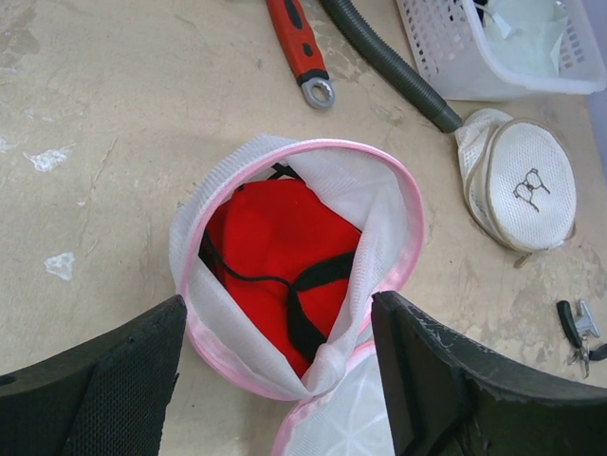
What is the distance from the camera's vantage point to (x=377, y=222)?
290 mm

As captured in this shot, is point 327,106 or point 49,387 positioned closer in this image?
point 49,387

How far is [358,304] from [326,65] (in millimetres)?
259

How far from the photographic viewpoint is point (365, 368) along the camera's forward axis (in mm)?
326

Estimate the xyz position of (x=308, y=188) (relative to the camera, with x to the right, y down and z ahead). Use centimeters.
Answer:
(0.3, -2.6, 26.7)

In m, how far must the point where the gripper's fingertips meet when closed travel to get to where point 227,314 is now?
0.078

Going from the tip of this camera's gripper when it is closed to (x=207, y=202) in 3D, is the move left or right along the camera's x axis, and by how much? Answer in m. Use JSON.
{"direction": "left", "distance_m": 0.039}

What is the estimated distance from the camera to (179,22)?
1.099 feet

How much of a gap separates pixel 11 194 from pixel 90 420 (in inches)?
8.69

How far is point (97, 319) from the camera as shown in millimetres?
253

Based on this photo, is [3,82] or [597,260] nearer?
[3,82]

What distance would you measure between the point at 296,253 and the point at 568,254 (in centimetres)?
46.7

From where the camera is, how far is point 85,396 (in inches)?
3.14

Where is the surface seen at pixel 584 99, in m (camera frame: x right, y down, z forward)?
(0.499, -0.228, 0.713)

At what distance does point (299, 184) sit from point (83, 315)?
156 mm

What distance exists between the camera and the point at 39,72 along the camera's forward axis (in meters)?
0.271

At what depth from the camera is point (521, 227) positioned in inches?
18.07

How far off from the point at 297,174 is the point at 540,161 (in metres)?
0.379

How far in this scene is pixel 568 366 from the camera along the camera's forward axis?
48.9 cm

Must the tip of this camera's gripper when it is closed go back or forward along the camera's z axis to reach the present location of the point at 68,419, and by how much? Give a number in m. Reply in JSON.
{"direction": "back", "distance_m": 0.074}

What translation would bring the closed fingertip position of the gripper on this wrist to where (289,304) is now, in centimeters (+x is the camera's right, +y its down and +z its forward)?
(-0.2, 2.3, 11.6)

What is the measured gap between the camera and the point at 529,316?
1.556ft

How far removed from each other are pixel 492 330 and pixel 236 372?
1.052 feet

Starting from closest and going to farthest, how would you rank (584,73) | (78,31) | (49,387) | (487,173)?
(49,387), (78,31), (487,173), (584,73)

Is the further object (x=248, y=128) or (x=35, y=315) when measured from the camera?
(x=248, y=128)

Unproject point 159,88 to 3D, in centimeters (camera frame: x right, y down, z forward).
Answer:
(-11.0, -10.6, 31.2)

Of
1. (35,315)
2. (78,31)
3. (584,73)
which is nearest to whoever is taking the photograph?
(35,315)
